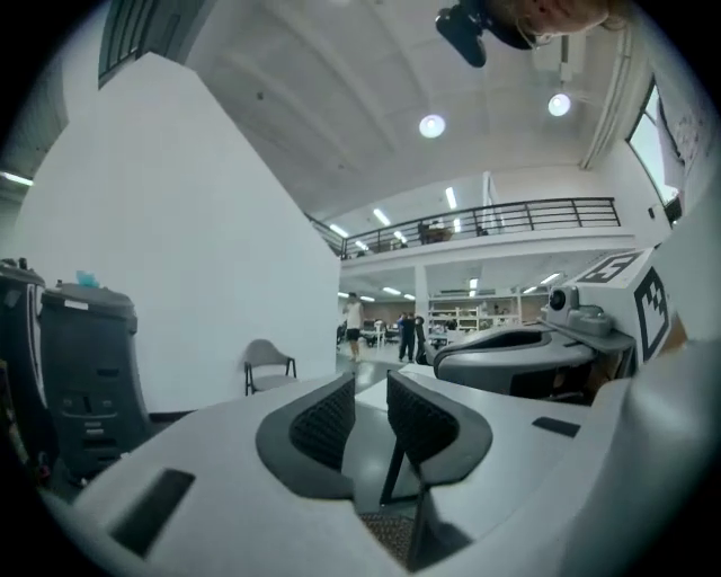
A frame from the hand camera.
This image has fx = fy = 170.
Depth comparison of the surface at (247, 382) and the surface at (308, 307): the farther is the surface at (308, 307).
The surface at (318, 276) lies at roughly two hundred forty-four centimetres from the camera.
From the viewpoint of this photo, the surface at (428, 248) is three hundred seventy-seven centimetres away.
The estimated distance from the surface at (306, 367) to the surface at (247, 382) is ninety-one centimetres.
